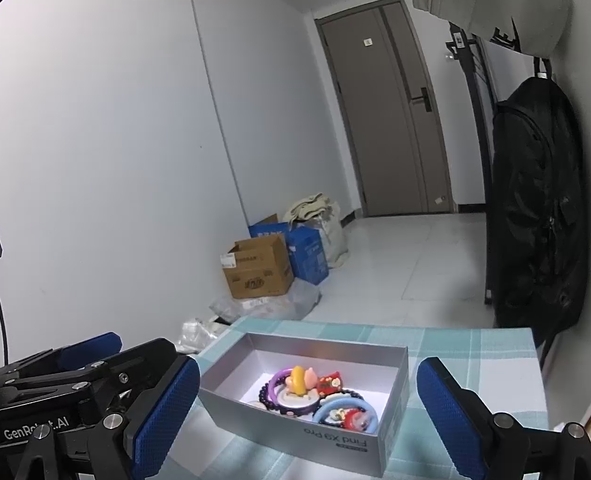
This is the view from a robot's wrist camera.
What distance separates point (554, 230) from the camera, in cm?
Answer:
28.1
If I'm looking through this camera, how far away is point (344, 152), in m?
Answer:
2.501
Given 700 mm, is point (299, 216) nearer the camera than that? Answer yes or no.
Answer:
No
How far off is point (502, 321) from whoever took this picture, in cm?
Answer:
41.0
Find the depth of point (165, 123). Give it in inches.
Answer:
42.8
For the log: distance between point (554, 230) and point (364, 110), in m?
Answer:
2.317
